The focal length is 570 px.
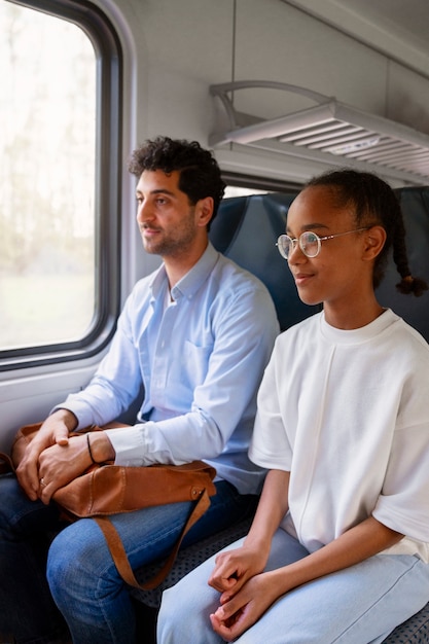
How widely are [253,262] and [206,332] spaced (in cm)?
40

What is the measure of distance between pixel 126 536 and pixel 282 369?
0.59 m

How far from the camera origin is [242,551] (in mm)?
1260

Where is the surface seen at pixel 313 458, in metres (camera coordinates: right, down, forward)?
(0.23, 0.32, 1.32)

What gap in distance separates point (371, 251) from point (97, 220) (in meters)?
1.42

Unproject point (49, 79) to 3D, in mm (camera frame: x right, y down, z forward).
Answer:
(-629, -925, 2166)

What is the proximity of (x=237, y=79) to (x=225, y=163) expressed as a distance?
0.40 metres

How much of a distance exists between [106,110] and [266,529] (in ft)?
5.74

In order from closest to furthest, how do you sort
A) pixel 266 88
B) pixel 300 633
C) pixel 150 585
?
pixel 300 633 → pixel 150 585 → pixel 266 88

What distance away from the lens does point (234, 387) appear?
1.67 meters

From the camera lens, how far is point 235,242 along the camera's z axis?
85.5 inches

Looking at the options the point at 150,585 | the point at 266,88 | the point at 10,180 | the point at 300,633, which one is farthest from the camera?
the point at 266,88

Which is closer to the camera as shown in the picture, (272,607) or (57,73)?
(272,607)

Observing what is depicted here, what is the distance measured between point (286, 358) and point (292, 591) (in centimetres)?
53

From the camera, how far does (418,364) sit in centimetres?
118

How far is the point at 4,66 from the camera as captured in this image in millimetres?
2047

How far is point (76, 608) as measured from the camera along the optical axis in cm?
141

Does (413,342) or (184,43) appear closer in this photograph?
(413,342)

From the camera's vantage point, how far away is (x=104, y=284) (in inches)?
94.9

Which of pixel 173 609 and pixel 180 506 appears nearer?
pixel 173 609

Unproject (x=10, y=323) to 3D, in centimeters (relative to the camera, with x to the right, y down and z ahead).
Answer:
(-78, 1, 217)

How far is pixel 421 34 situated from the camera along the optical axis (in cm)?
371

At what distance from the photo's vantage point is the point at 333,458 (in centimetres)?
128
